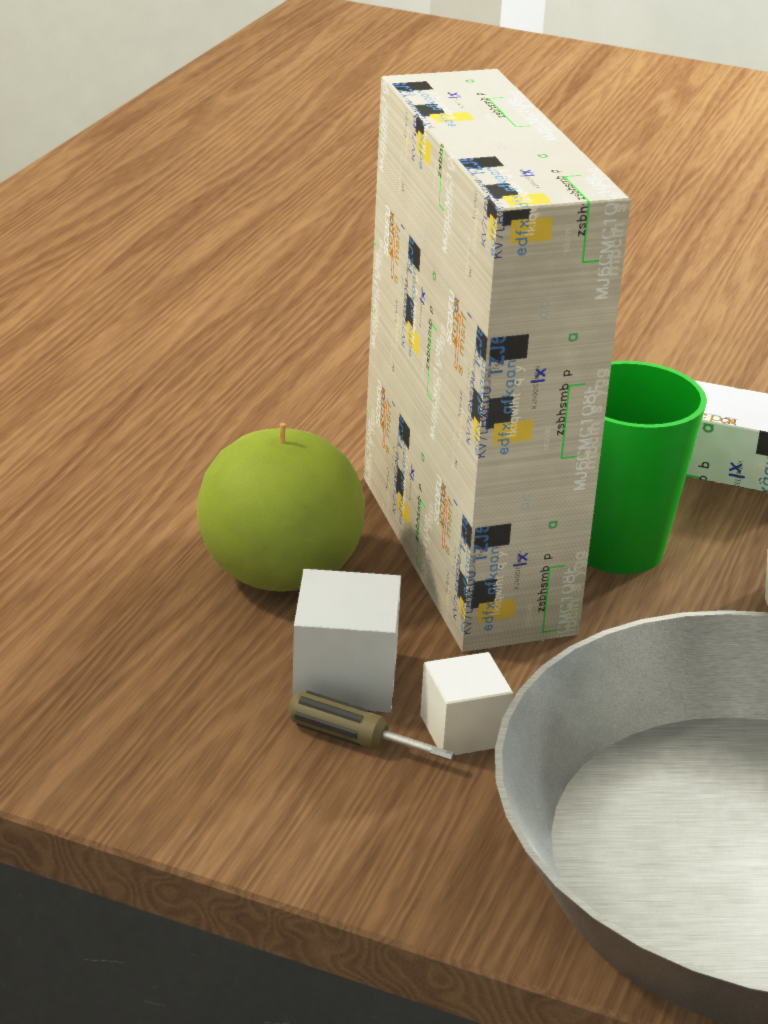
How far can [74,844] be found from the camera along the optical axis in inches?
31.36

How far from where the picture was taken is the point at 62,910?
1.874 m

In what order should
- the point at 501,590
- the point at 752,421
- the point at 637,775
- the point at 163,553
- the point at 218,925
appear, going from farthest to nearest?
the point at 752,421 > the point at 163,553 > the point at 501,590 > the point at 637,775 > the point at 218,925

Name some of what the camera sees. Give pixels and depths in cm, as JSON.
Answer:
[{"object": "screwdriver", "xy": [350, 723], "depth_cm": 84.7}, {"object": "cup", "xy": [642, 464], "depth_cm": 93.6}]

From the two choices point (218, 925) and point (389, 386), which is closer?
point (218, 925)

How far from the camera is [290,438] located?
0.930 metres

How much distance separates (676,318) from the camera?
1.235 meters

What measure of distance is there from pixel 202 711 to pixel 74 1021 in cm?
98.3

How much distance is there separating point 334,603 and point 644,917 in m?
0.203

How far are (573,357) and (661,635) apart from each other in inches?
5.27

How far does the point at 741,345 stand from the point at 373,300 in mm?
319

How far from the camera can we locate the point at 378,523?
1011 mm

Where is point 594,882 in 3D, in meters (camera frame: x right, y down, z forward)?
(0.086, 0.151, 0.780)

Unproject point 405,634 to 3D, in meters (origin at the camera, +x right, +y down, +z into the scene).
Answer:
(0.010, 0.060, 0.927)

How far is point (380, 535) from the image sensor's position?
1.001m

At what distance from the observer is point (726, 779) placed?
83.9 centimetres

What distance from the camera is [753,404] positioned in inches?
41.80

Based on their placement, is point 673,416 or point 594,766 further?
point 673,416
